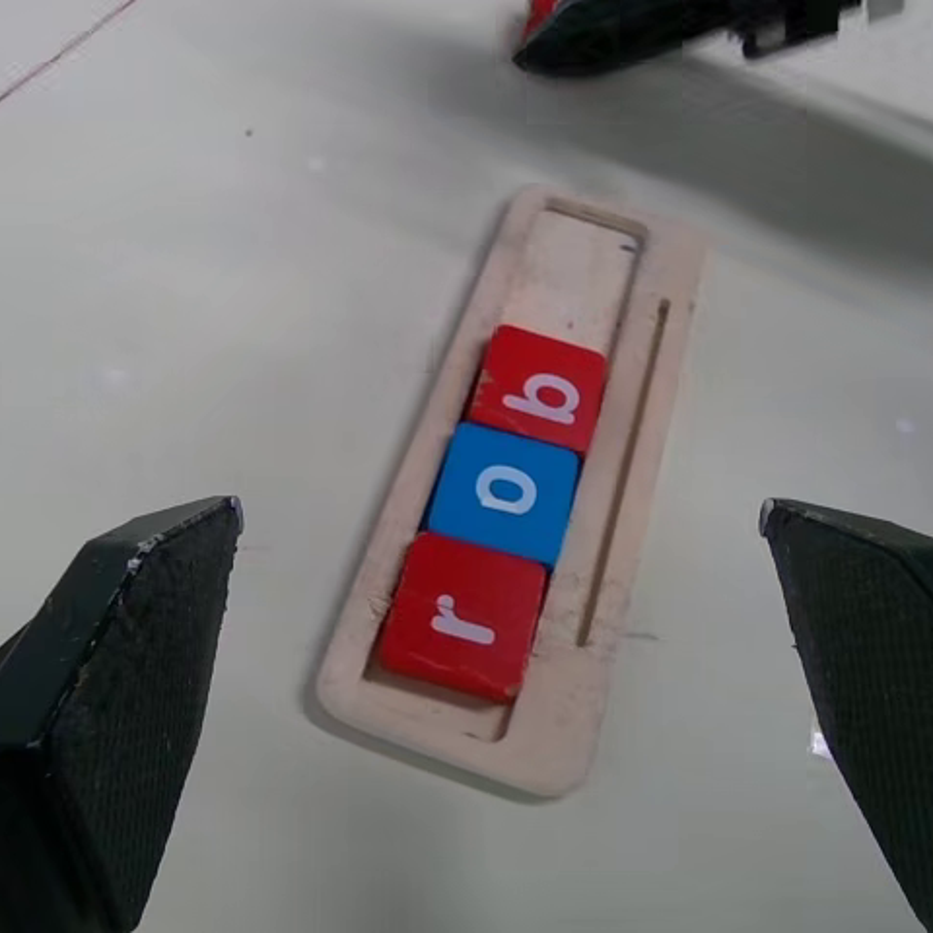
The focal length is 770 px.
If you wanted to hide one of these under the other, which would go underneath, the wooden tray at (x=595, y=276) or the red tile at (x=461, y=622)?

the red tile

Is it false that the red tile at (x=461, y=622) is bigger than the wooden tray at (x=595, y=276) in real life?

yes

